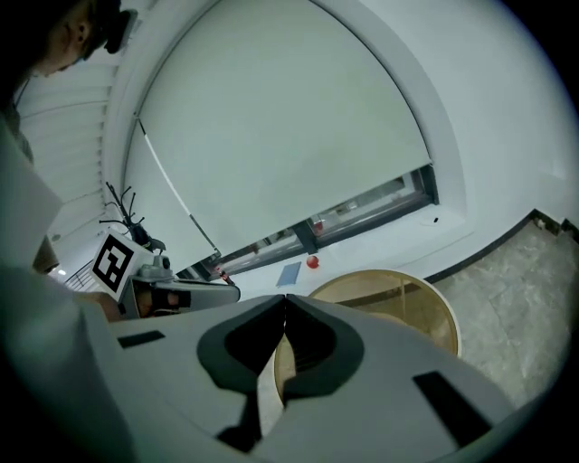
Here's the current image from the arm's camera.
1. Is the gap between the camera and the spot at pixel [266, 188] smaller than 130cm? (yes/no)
yes
